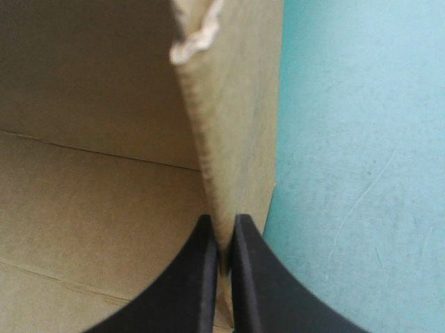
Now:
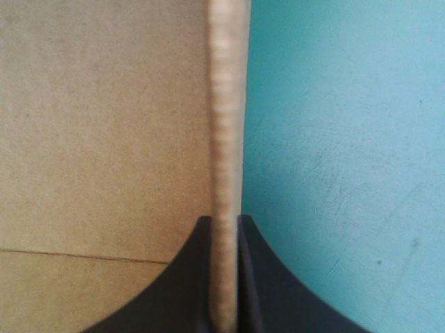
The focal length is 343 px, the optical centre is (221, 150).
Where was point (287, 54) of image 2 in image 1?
[294, 39]
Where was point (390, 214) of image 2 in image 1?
out of view
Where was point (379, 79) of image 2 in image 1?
[433, 55]
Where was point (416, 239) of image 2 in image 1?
out of view
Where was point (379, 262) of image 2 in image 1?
out of view
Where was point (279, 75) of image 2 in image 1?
[287, 64]
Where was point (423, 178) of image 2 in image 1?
out of view
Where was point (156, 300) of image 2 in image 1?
on the gripper
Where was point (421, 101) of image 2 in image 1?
out of view
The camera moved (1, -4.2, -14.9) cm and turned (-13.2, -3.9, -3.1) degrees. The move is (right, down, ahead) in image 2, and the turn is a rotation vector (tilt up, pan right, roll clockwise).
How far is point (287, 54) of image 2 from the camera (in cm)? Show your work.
Same point in image 1: (294, 39)
Lens distortion: small
With the camera's turn undone = (294, 39) rotated by (13.2, 3.9, 3.1) degrees = (338, -55)
Disparity in y = -55 - 54 = -109 px
Pixels from centre = -55 - 150 = -205 px
Depth = (focal length * move down - pixels from centre * move ahead) / disparity = (343 * (-4.2) - (-205) * (-14.9)) / (-109) = (-1440.6 - 3054.5) / (-109) = -4495.1 / (-109) = 41.2 cm
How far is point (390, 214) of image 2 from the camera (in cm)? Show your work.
Same point in image 1: out of view, so can't triangulate
Estimated depth ~ 33.9 cm
